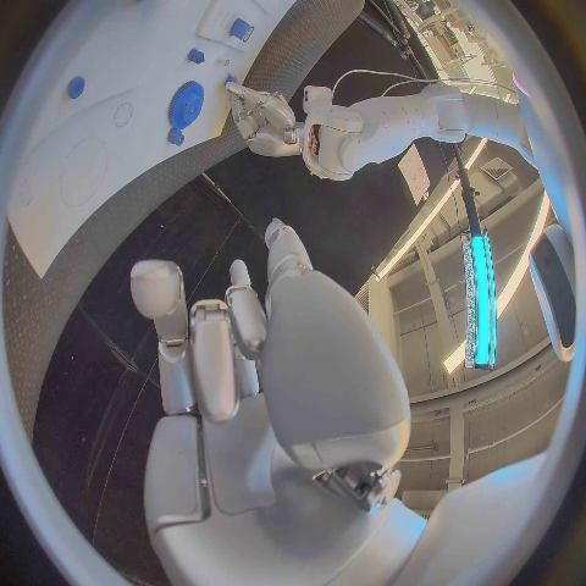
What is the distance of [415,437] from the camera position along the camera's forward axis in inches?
63.28

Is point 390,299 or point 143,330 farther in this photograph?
point 390,299

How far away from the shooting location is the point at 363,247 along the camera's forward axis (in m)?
1.076

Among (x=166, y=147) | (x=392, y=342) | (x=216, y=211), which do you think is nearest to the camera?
(x=166, y=147)

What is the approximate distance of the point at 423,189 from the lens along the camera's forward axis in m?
0.879

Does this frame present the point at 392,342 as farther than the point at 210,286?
Yes

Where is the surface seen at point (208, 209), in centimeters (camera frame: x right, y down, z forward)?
(-43.4, -36.1, 79.2)

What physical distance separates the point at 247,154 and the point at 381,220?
93.6 centimetres

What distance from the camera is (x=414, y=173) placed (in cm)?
84.1

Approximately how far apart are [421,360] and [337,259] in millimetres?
2358

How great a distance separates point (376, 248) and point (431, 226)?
96.04 inches

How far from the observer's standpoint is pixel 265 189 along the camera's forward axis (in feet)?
3.007

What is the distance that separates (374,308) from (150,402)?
7.828ft

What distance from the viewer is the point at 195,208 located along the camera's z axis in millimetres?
740

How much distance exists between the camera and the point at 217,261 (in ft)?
2.667

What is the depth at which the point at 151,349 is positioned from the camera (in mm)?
543

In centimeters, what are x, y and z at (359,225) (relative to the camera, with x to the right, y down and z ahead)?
(48.3, -36.1, 101.2)
